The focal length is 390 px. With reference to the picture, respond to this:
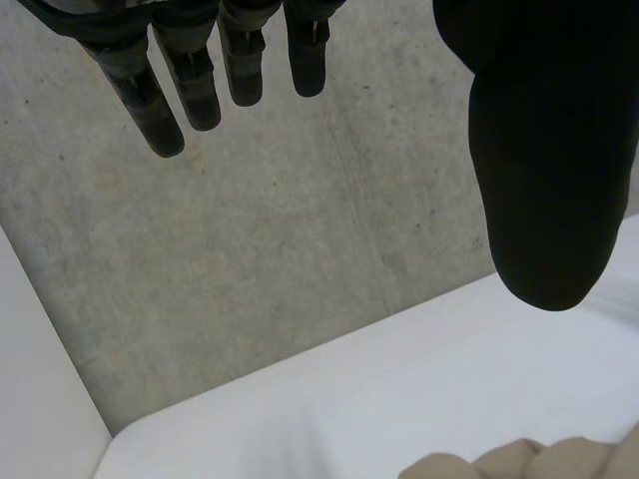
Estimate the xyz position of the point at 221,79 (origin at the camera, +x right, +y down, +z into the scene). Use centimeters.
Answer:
(-16.5, -27.2, 64.9)

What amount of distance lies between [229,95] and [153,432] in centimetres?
57.9

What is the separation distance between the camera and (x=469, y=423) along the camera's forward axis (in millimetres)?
444

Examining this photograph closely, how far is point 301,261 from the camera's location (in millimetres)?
727

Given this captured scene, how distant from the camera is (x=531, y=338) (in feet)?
1.822

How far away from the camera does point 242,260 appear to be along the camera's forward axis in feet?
2.313

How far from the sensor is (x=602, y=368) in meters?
0.456

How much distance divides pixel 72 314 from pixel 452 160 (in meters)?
0.740

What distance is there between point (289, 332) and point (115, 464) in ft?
1.121

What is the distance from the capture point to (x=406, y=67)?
709 millimetres

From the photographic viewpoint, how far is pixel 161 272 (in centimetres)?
68.0

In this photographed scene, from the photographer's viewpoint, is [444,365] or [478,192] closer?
[444,365]

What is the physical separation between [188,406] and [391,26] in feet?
2.520

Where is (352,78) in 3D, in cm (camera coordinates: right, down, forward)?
(5.8, -29.2, 69.4)

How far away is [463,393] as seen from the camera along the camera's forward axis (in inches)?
19.49
